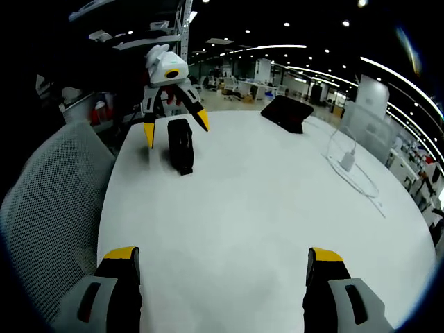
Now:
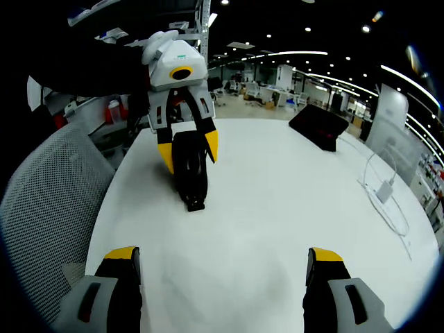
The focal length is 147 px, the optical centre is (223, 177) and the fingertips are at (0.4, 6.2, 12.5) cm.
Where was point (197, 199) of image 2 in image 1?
[187, 166]
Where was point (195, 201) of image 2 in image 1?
[185, 167]
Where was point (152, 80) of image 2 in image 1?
[151, 78]
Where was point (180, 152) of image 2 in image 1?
[173, 132]
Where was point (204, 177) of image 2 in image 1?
[191, 150]
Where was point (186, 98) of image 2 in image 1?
[175, 91]
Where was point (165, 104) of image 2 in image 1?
[154, 97]
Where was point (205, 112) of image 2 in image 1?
[193, 98]
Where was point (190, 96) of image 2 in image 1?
[179, 89]
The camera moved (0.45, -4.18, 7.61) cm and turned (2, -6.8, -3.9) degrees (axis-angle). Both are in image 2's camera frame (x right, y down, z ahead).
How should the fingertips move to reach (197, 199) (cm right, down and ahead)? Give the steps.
Same point in image 1: (187, 166)
Lens distortion: small
Without the rotation = (187, 166) rotated by (-2, 6.8, 3.9) degrees = (206, 170)
Shift in y = 170 - 199 = -29 px
Pixels from centre = 170 - 177 = -7 px
Depth = (focal length * move down - pixels from centre * move ahead) / shift = (147 * (-4.18) - (-7) * 7.61) / (-29) = (-614.46 - (-53.27)) / (-29) = -561.19 / (-29) = 19.4 cm
Right of the camera = (x - centre x) * depth / focal length = (197 - 223) * 19.4 / 147 = -3.4 cm
Down from the camera = (y - centre y) * depth / focal length = (199 - 177) * 19.4 / 147 = 2.9 cm
Offset = (right, down, depth) - fingertips = (-3.4, 2.9, 19.4) - (0.4, 6.2, 12.5) = (-3.8, -3.3, 6.9) cm
Would closing now pinch that exact spot? no
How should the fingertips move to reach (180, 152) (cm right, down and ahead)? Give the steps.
Same point in image 1: (173, 132)
Lens distortion: too large to triangulate
Depth ~ 18.3 cm
Right of the camera ~ -5.5 cm
Down from the camera ~ -3.2 cm
Offset = (right, down, depth) - fingertips = (-5.5, -3.2, 18.3) - (0.4, 6.2, 12.5) = (-5.9, -9.4, 5.8) cm
Would closing now pinch that exact spot? no
